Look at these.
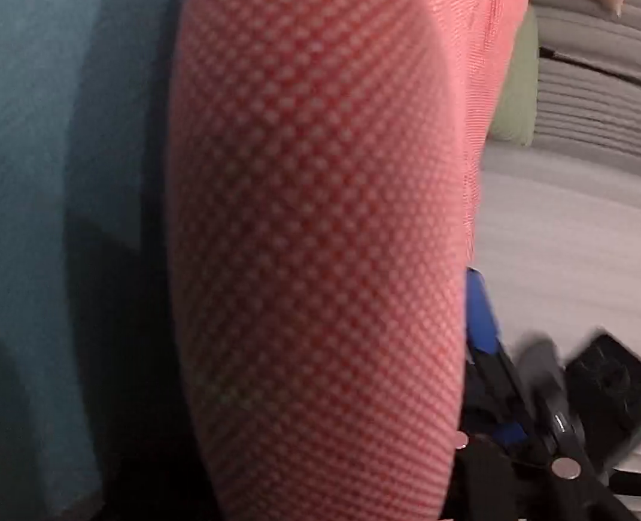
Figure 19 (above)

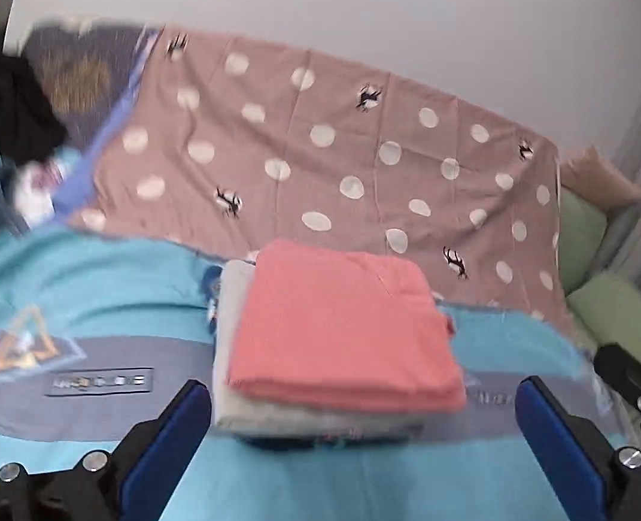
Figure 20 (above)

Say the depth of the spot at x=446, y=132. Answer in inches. 40.4 inches.
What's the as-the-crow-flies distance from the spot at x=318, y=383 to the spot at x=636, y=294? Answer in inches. 49.9 inches or so.
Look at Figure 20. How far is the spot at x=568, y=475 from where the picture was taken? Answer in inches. I'd say 2.5 inches.
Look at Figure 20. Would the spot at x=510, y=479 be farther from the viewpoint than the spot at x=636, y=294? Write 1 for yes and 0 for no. 0
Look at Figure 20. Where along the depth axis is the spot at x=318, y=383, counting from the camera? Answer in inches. Approximately 9.8 inches.
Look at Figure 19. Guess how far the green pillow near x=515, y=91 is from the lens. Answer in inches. The camera is 32.6 inches from the green pillow near x=515, y=91.
